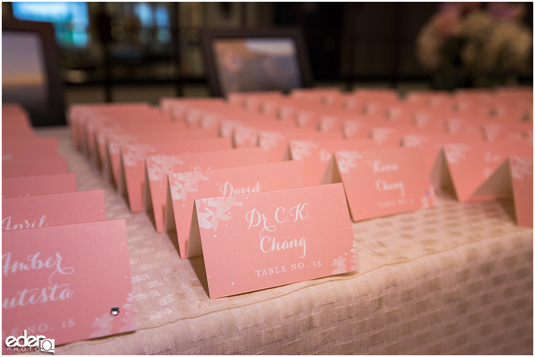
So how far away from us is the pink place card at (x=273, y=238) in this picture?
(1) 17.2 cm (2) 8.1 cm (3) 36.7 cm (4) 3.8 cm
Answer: (3) 36.7 cm
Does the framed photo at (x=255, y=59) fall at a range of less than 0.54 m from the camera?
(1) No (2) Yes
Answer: (1) No
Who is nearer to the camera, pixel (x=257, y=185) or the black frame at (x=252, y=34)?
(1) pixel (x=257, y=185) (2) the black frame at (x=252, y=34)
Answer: (1) pixel (x=257, y=185)
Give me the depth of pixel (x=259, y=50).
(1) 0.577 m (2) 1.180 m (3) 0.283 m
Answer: (2) 1.180 m
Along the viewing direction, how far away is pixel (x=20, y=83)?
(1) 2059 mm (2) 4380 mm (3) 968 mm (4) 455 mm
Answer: (3) 968 mm
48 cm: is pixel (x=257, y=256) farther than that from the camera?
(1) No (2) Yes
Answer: (1) No
